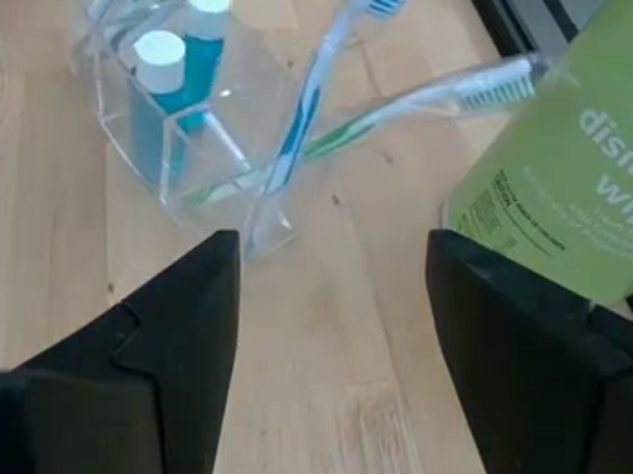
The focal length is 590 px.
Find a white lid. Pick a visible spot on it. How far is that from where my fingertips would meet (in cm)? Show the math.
Where the fingertips would meet: pixel (332, 252), depth ≈ 10.9 cm
White lid: pixel (160, 50), depth ≈ 27.2 cm
Ahead = object depth - fingertip depth = 27.2 - 10.9 = 16.3 cm
Right of the fingertips ≈ -6.4 cm
Down from the fingertips ≈ -6.5 cm
Distance = √(ahead² + right² + down²) = √(16.3² + (-6.4)² + (-6.5)²) = 18.7 cm
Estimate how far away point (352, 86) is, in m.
0.41
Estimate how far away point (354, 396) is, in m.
0.29
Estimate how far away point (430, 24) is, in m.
0.47
